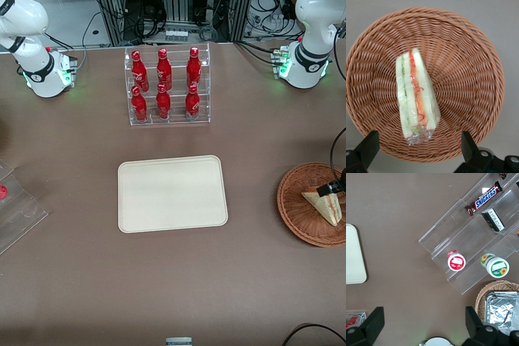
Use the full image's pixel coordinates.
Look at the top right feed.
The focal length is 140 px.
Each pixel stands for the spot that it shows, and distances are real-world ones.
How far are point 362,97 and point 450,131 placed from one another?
0.201 m

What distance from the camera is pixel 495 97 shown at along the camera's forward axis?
0.252m

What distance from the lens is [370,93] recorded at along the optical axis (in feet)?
0.969

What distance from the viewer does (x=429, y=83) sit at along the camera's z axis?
221mm

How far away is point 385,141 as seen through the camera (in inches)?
11.41

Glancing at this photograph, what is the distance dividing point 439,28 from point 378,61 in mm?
138

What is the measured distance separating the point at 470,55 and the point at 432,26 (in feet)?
0.292

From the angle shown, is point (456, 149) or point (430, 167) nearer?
point (456, 149)

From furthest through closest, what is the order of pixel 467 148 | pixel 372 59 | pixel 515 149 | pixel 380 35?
1. pixel 515 149
2. pixel 372 59
3. pixel 380 35
4. pixel 467 148

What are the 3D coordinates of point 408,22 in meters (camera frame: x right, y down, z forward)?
(-0.041, -0.107, 0.235)

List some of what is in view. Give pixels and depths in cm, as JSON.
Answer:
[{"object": "sandwich", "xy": [416, 97], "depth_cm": 20.4}, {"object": "basket", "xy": [474, 72], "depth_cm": 28.6}]

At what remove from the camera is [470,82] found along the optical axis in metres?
0.288

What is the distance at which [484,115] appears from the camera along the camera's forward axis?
272mm

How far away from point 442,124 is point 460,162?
0.129 meters

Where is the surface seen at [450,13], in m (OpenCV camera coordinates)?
(0.028, -0.112, 0.217)

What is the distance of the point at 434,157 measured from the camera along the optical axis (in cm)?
28.5

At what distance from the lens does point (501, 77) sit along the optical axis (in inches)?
9.43

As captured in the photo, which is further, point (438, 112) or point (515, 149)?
point (515, 149)
